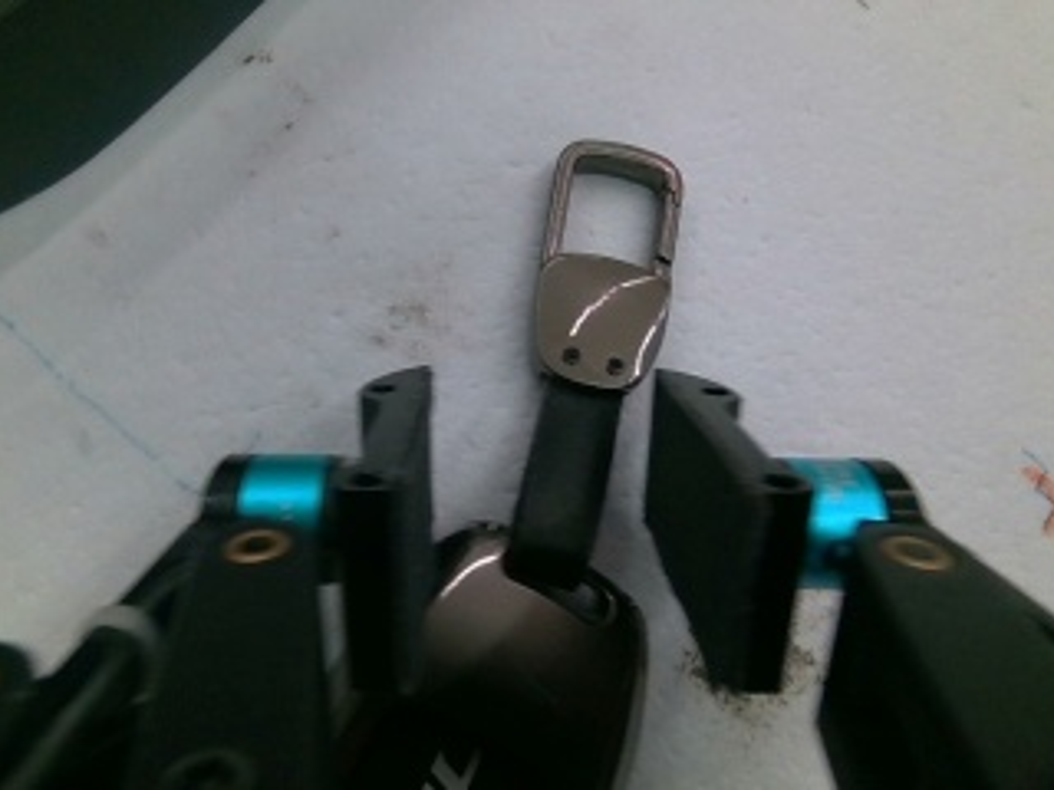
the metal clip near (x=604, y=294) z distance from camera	11.0 centimetres
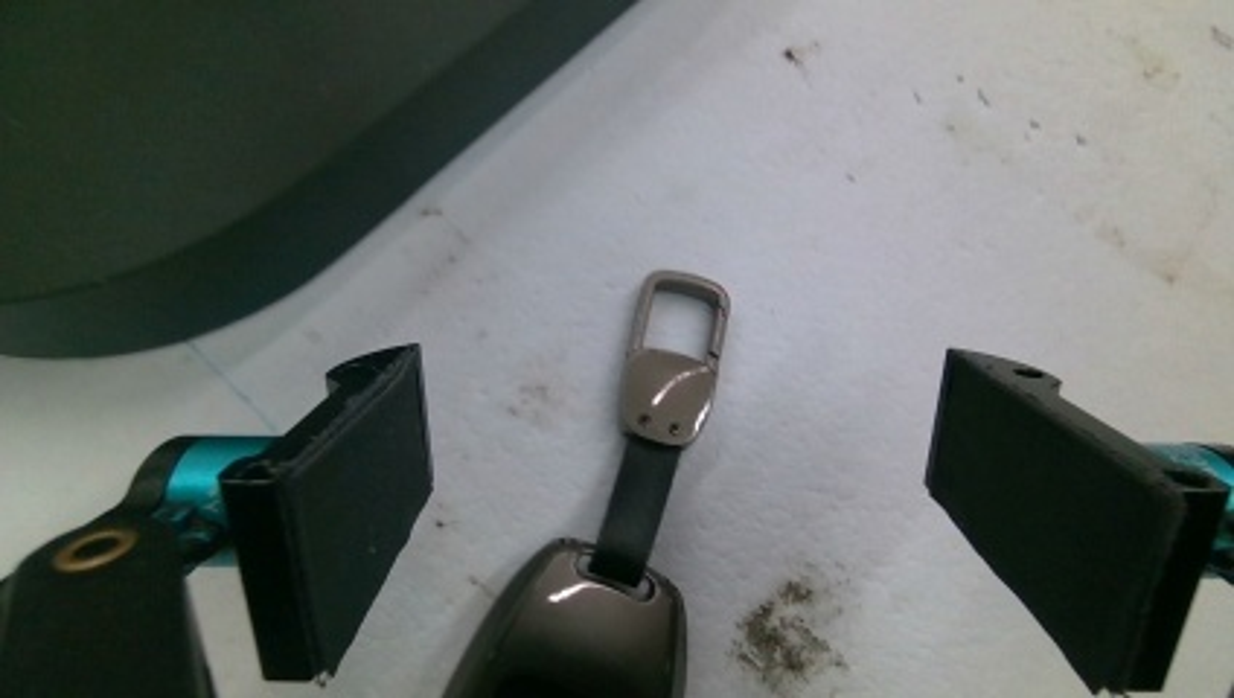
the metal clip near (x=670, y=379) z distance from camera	13.9 centimetres
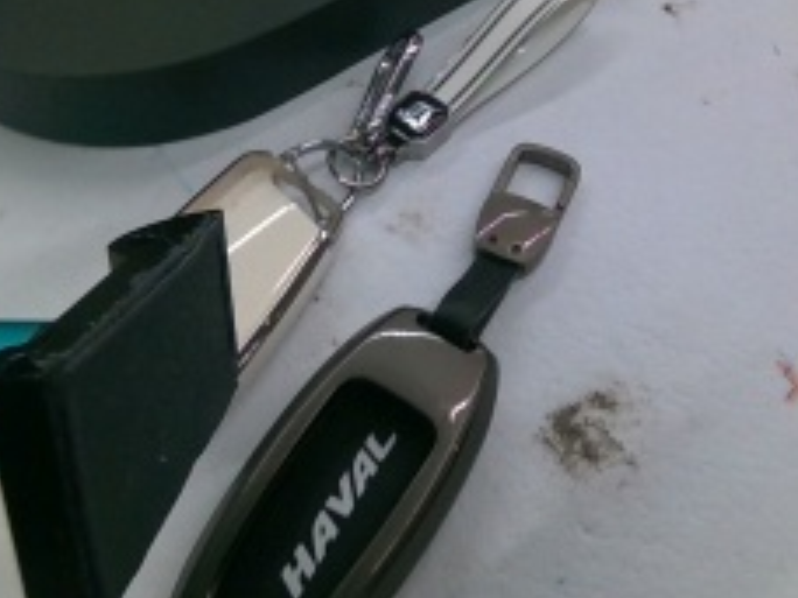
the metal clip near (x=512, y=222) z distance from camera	20.3 centimetres
